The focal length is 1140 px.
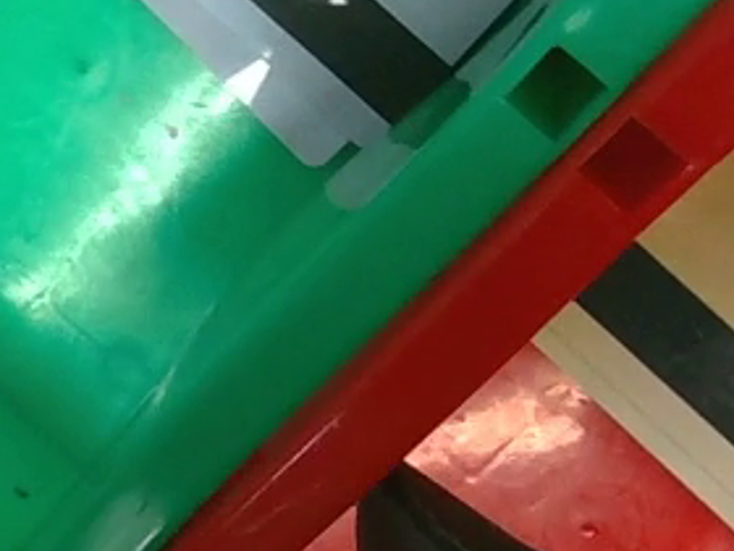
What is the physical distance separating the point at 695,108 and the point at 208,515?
0.067 m

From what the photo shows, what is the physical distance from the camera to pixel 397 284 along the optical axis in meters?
0.122

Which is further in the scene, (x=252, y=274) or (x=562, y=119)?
(x=252, y=274)

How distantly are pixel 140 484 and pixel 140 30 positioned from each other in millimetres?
91

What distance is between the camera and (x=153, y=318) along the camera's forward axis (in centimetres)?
20.7

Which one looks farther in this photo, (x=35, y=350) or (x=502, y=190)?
(x=35, y=350)

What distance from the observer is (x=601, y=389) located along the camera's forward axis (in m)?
0.189

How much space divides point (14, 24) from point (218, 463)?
103mm

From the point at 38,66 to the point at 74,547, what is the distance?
96mm

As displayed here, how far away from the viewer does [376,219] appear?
0.121m

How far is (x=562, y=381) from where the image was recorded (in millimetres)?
199

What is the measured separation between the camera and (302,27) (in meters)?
0.185

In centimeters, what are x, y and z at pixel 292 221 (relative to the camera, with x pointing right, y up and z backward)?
(-1.4, 0.9, -19.8)

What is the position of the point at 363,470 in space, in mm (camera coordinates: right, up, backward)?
(-1, -22, -128)

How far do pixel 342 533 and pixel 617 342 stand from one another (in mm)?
62

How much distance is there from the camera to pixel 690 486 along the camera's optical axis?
0.630 feet

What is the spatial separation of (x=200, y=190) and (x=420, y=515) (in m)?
0.095

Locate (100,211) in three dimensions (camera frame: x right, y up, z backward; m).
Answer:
(-0.048, 0.012, -0.203)

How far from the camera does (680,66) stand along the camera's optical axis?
11.2 centimetres

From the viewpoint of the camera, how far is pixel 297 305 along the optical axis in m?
0.124
